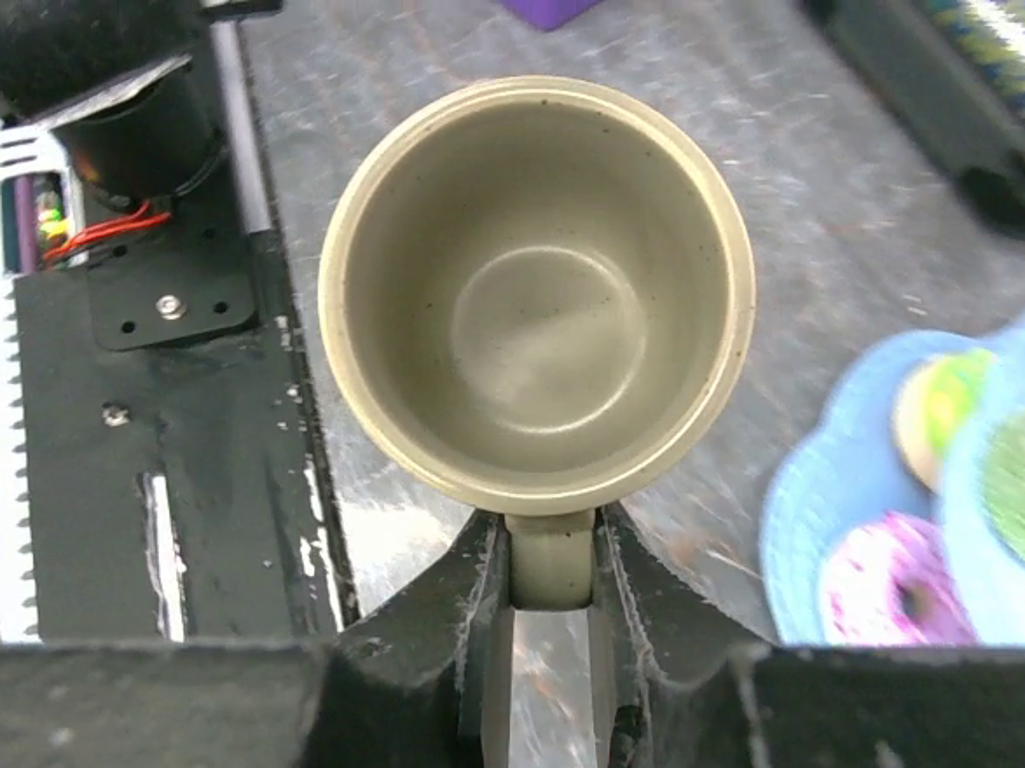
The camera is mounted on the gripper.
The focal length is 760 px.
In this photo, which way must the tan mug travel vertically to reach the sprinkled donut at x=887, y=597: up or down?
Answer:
down
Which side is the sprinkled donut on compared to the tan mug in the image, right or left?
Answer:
right
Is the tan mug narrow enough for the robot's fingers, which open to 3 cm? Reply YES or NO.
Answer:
NO.
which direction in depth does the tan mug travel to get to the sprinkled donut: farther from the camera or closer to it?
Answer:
farther
